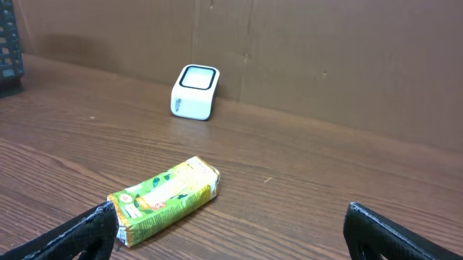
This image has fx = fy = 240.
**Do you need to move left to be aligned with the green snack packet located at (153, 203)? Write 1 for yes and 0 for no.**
1

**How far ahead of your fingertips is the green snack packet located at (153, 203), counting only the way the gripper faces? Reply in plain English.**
135mm ahead.

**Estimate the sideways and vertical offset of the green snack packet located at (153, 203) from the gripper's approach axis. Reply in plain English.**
Go 87mm left and 117mm down.

